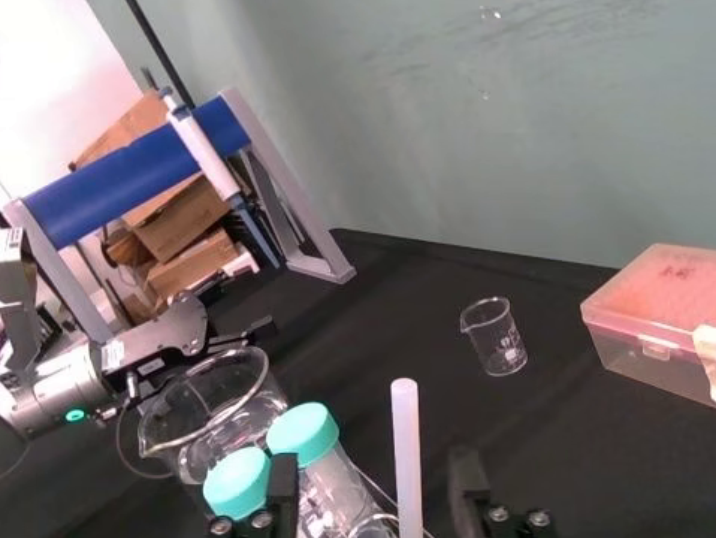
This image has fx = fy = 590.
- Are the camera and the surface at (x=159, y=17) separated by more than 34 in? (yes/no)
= Yes.
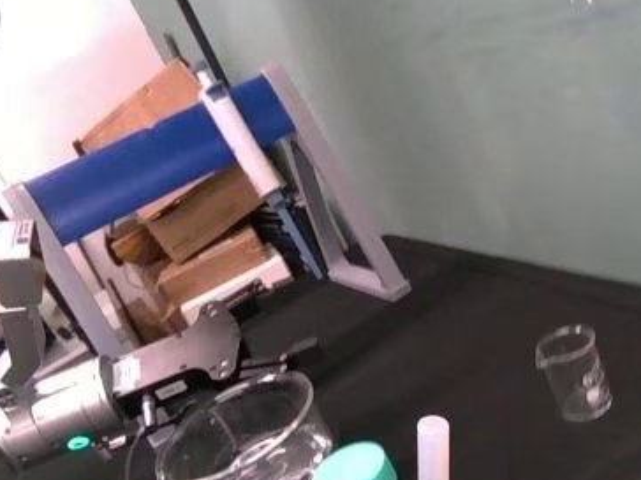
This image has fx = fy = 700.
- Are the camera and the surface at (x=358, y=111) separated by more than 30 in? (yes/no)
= Yes.
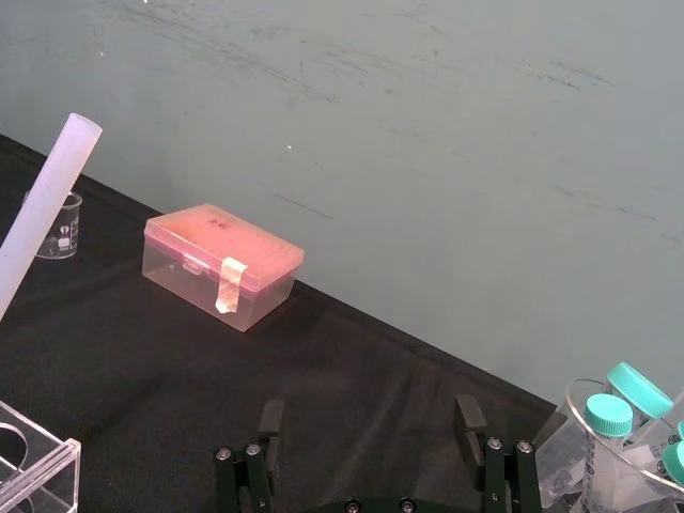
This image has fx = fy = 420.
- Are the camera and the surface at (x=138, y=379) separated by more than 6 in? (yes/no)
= Yes.
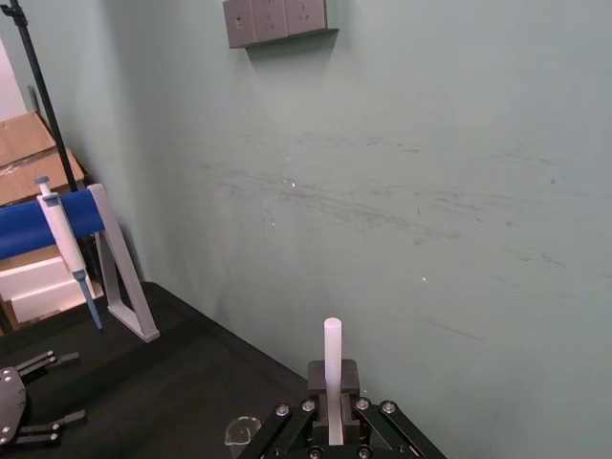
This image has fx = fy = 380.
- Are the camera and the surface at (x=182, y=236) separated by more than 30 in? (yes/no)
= Yes.
